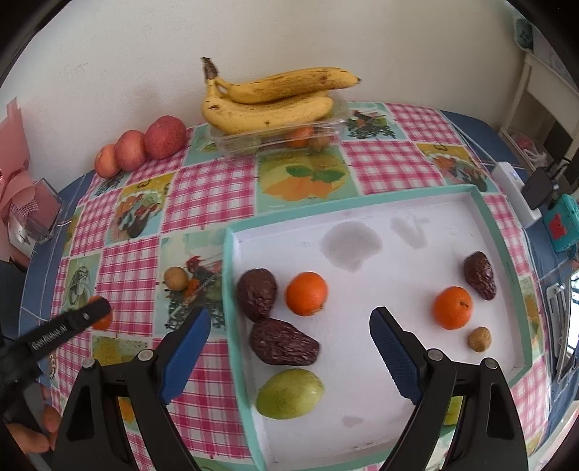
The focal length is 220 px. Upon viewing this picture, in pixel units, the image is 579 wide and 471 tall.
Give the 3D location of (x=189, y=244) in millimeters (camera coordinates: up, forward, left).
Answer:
(5, 232, 111)

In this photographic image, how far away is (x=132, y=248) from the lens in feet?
0.790

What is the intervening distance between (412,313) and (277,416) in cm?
14.2

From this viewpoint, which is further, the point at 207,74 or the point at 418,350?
the point at 207,74

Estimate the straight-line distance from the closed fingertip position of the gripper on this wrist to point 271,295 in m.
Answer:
0.046

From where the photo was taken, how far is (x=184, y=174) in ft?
0.939

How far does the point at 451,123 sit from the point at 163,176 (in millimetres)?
536

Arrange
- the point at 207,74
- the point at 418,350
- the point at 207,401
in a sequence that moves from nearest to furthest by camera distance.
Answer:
1. the point at 418,350
2. the point at 207,401
3. the point at 207,74

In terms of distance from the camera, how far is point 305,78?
0.724 feet

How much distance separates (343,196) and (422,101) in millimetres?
342

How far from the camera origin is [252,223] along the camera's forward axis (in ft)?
0.666

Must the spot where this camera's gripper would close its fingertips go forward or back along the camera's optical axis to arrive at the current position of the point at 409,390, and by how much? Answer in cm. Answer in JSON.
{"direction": "back", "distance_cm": 7.1}

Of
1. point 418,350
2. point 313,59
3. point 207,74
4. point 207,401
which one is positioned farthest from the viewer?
point 313,59

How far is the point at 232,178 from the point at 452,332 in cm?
30.2

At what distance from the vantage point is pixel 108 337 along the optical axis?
19.1cm

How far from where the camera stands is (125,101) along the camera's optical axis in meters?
0.270

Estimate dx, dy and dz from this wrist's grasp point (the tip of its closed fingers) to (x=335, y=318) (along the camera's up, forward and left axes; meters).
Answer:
(-0.023, 0.050, -0.039)

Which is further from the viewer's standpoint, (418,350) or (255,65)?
(255,65)

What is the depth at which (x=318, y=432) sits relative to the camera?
138mm

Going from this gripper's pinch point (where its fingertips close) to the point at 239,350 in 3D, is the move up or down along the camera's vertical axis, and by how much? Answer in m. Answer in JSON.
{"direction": "down", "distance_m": 0.045}

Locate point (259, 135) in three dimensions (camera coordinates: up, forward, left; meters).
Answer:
(0.130, 0.231, 0.033)

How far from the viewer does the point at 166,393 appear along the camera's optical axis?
5.4 cm

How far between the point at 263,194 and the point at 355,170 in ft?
0.378

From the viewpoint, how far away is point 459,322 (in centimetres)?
13.8

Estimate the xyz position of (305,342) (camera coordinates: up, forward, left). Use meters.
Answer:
(-0.070, 0.156, -0.013)

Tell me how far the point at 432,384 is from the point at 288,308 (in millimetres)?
146
